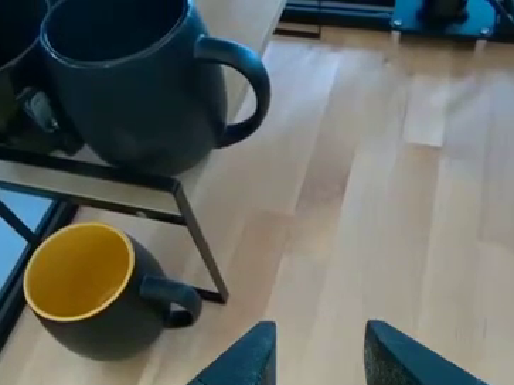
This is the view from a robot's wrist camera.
Operator: If this photo were mirrored horizontally, on which side of the black mug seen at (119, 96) would the gripper appear, left or right?
Robot: left
Operator: If the yellow lip were pushed to the right in the image, would it end up nearer the photo's centre?
Robot: yes
Operator: A scan reads the image's pixels row by row starting from the top. Which does it reach first, the yellow lip or the black mug?
Robot: the black mug
